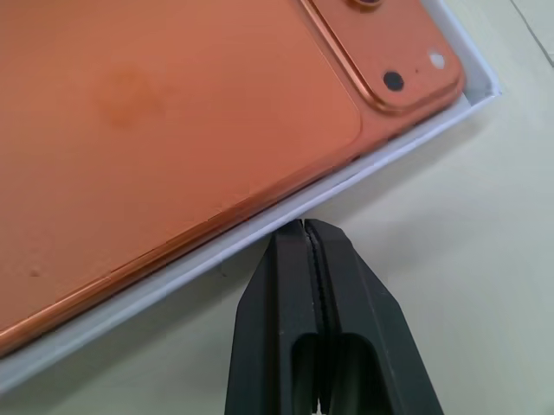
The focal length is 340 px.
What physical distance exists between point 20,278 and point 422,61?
0.117 m

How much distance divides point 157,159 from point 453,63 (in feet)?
0.298

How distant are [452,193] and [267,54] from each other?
82 millimetres

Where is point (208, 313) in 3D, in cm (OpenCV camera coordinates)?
(-1.8, 3.0, 9.5)

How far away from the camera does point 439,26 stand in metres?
0.117

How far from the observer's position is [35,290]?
7.0cm

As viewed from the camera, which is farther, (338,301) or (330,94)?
(330,94)

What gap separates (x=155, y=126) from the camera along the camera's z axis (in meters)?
0.082

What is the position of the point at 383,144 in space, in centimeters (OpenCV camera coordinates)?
(3.1, -1.8, 9.6)

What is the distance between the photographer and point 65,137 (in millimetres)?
78

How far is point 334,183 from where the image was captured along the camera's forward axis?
9.2cm

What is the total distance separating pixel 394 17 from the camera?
4.01 inches

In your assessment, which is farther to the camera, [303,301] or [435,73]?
[435,73]

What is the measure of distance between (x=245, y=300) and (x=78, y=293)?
0.118ft

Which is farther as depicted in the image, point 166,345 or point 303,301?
point 166,345

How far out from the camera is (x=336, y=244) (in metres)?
0.076

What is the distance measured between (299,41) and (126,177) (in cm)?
5.8

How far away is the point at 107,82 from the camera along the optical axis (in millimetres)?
83

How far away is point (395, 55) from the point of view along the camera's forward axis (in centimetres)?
9.8

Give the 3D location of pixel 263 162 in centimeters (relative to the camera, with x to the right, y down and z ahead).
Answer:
(-0.2, -1.1, 8.3)

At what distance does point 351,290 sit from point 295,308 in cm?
1.1
